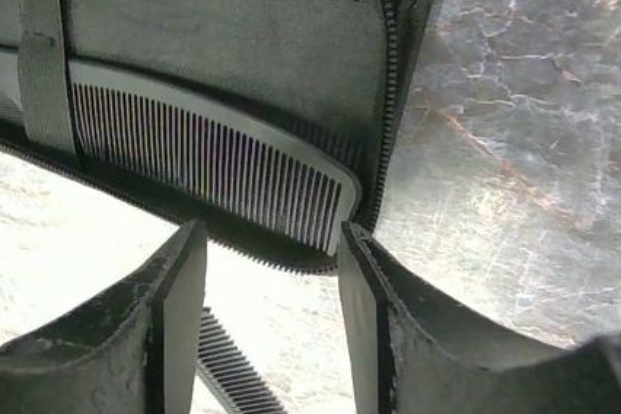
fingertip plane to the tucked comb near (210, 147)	2.7 cm
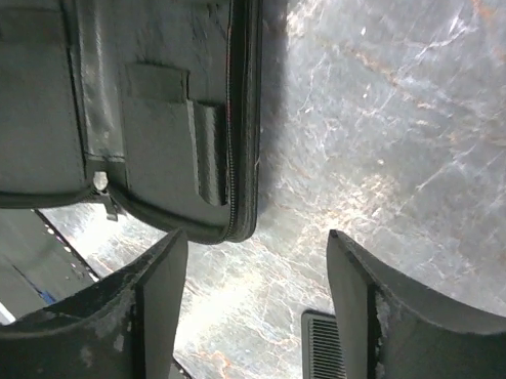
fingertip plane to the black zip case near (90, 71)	12.4 cm
